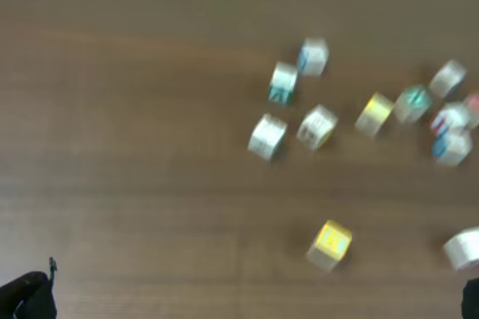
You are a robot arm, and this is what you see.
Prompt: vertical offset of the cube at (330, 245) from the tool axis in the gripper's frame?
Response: The gripper should go 203 millimeters down.

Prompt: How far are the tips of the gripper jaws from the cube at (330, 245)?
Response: 337 millimeters, roughly.

